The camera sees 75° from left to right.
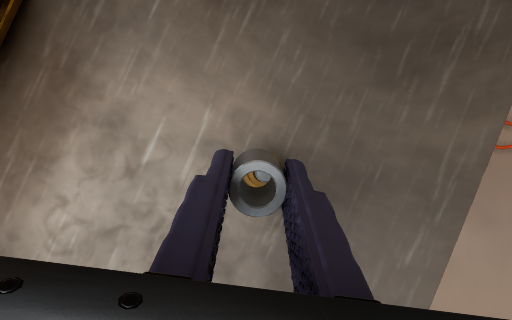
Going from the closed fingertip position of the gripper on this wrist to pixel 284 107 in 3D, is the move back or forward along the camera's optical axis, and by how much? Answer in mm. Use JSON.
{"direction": "forward", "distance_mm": 134}

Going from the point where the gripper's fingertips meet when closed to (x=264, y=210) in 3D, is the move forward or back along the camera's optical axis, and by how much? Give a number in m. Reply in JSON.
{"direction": "back", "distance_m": 0.027}

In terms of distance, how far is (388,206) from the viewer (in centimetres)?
34.4

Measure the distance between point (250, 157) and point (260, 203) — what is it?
2.6 cm

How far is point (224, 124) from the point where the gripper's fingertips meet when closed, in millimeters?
141

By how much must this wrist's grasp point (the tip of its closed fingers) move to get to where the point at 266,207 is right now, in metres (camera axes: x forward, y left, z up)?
(-0.027, -0.005, -0.018)

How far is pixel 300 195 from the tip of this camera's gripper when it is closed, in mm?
57

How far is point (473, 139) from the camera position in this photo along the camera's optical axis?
35.0cm

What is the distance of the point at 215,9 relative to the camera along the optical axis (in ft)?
1.118

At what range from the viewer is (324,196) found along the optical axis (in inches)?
6.23

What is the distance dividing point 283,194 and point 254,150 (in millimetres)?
40

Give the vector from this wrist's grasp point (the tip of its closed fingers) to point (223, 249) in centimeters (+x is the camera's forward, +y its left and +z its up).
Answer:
(12.7, 3.3, -8.2)

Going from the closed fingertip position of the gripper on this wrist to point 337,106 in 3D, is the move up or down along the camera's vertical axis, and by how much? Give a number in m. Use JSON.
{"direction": "up", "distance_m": 0.063}

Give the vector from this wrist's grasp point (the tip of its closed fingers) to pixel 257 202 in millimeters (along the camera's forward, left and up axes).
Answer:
(-19, 0, -16)

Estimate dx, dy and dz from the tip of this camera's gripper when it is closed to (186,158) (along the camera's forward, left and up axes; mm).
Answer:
(128, 71, 9)

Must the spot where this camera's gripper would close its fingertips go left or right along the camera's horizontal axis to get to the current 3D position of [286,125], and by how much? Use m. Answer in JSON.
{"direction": "right", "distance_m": 0.030}

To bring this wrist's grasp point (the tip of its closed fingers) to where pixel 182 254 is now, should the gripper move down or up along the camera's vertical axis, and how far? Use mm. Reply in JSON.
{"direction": "down", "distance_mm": 21}

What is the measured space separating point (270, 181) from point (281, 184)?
1.36 inches

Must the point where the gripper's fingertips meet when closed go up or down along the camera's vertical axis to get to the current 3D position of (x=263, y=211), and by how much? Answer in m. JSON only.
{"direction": "down", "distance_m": 0.020}

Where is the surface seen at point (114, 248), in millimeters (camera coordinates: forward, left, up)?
(331, 140, -87)
